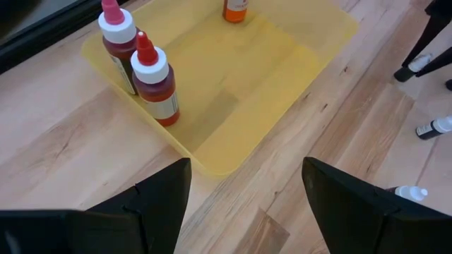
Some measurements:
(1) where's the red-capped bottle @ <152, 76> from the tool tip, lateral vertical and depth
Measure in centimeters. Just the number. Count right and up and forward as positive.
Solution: (-6.8, 3.4, 8.1)
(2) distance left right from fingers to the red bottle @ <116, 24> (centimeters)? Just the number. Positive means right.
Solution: -9.9
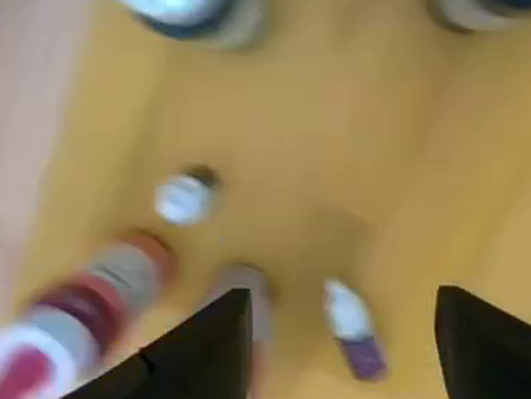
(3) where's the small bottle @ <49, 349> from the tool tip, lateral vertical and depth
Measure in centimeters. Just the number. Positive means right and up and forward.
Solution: (-8.9, -3.8, 4.3)
